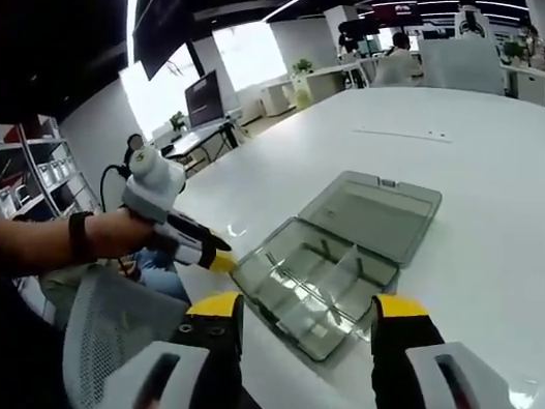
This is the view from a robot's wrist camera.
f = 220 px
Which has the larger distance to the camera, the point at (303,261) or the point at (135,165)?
The point at (303,261).

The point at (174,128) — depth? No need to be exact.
Around 251 cm.

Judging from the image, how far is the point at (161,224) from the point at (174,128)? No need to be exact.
Around 274 cm.

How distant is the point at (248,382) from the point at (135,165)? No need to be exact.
Around 26 cm.

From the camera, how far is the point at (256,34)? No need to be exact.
Around 409 cm.

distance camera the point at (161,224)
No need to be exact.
Around 23 cm.

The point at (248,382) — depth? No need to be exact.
Around 18 cm.

